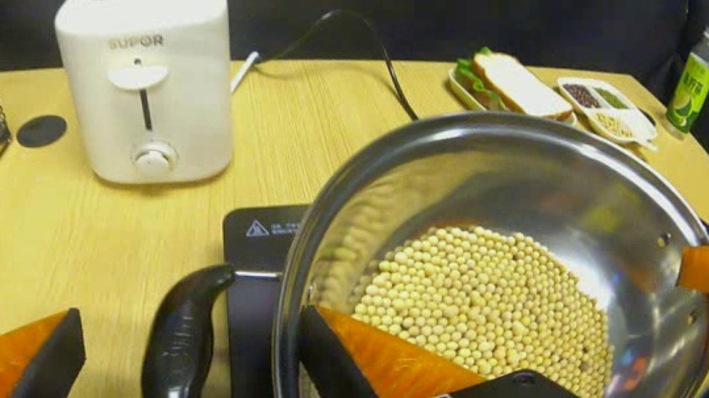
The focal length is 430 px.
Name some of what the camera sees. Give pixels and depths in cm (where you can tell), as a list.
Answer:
- black induction cooktop (257, 255): 22.1 cm
- black side handle (179, 357)

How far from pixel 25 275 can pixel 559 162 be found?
35.4 centimetres

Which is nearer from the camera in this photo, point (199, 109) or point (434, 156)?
point (434, 156)

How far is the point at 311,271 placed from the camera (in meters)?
0.158

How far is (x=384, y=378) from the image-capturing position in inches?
4.39

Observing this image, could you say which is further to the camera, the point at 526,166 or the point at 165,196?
the point at 165,196

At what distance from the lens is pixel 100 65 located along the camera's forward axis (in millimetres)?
203

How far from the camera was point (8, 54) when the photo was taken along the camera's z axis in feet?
1.247

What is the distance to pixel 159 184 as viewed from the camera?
11.65 inches

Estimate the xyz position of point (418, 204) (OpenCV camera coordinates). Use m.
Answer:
(0.036, 0.004, 0.235)

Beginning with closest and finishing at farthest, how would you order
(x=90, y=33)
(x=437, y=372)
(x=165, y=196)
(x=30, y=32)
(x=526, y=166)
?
1. (x=437, y=372)
2. (x=90, y=33)
3. (x=526, y=166)
4. (x=165, y=196)
5. (x=30, y=32)

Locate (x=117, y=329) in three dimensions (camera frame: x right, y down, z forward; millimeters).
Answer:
(-132, 94, 212)

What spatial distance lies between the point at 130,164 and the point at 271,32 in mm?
331

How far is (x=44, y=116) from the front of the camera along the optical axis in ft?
1.048

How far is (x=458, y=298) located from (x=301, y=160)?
0.189m

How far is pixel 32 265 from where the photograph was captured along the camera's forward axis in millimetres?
218

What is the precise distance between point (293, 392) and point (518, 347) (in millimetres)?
139

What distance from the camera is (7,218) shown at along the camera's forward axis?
23.4 cm
